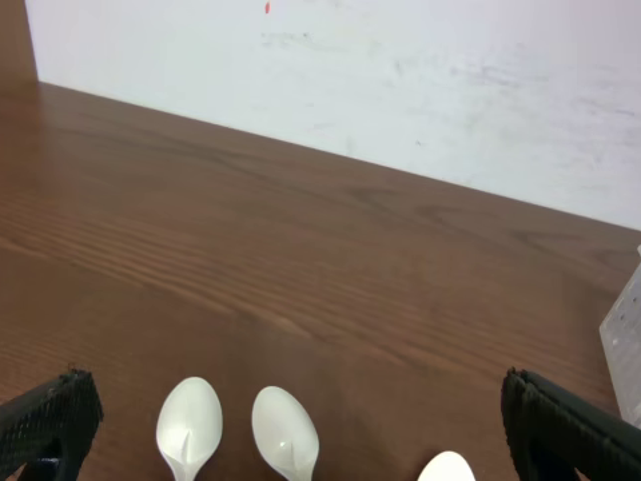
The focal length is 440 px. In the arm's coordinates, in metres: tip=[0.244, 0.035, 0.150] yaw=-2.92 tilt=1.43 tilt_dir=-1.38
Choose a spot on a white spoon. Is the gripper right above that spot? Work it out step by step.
White spoon: pixel (190, 414)
Going straight down, the gripper lands: below the picture
Error right in the picture ≈ -0.035 m
Error up in the picture ≈ 0.094 m
Picture right, in the arm's axes = (cos(yaw), sin(yaw)) = (cos(-2.92), sin(-2.92)) = (-0.976, -0.220)
Picture up, in the arm's axes = (-sin(yaw), cos(yaw)) = (0.220, -0.976)
Move = error right · picture right + error up · picture up = -0.035 · (-0.976, -0.220) + 0.094 · (0.220, -0.976) = (0.055, -0.084) m
Target = tip + move = (0.244, 0.035) + (0.055, -0.084) = (0.299, -0.049) m
Length of the move = √(0.055² + (-0.084)²) = 0.100 m
Lined up (within 0.02 m)? 0.100 ≥ 0.02, so no
